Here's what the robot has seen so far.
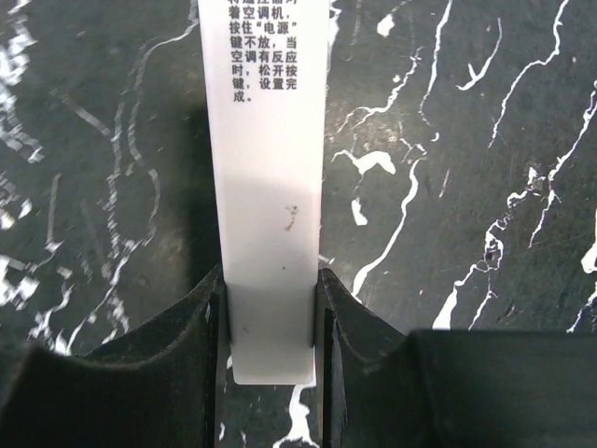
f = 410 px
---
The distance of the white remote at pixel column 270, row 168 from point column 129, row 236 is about 0.075 meters.
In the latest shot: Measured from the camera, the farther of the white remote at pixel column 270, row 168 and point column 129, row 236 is point column 129, row 236.
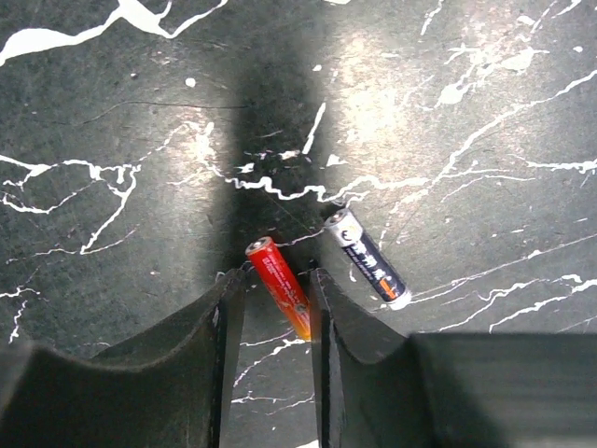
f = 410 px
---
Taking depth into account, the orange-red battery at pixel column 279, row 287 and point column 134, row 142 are 0.069 meters apart.
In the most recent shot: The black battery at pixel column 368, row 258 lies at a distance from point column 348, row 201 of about 0.021 meters.
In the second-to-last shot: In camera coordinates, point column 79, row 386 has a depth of 0.045 meters.
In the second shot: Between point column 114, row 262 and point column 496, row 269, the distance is 0.143 meters.
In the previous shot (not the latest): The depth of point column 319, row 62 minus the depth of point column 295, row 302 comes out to -0.034 meters.
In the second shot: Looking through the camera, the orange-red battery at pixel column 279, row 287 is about 0.146 meters away.
